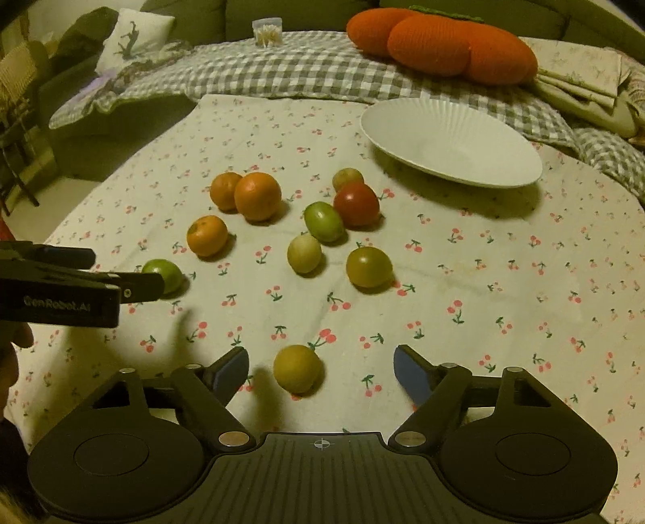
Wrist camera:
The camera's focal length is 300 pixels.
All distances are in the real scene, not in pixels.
(1) What is the Euclidean distance between pixel (159, 186) and pixel (421, 294)?
Solution: 0.313 m
(2) closer one? pixel (308, 382) / pixel (159, 186)
Solution: Pixel (308, 382)
(3) How far is pixel (415, 222) from me, looking through this camera?
Solution: 0.252 m
(4) Estimate the camera's range to pixel (194, 389).
Solution: 0.077 m
